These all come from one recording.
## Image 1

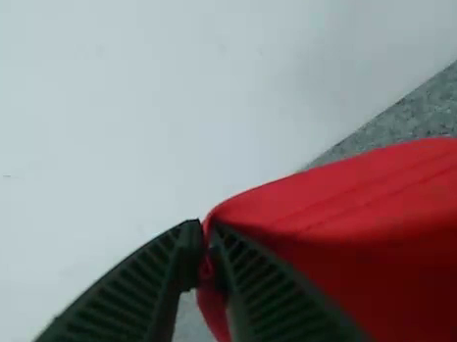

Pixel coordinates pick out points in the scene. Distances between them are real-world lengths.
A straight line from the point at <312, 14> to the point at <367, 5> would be 49 mm long.
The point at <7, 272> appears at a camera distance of 437 mm.
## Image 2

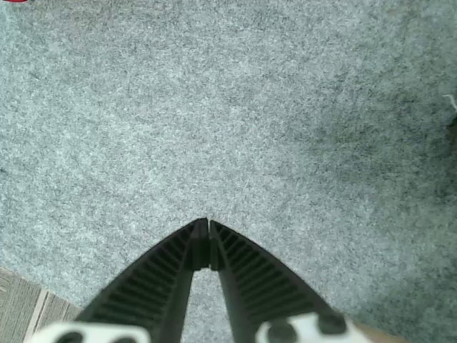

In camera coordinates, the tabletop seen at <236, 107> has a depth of 224 mm.
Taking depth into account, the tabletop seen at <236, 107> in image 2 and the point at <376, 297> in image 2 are 162 mm apart.
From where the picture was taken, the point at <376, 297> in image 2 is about 221 mm away.
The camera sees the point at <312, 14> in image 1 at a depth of 364 mm.
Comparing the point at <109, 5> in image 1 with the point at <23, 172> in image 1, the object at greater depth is the point at <23, 172> in image 1.
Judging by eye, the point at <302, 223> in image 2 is 225 mm from the camera.
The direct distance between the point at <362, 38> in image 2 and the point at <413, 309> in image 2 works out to 183 mm.
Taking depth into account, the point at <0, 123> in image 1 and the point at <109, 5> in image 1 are 131 mm apart.
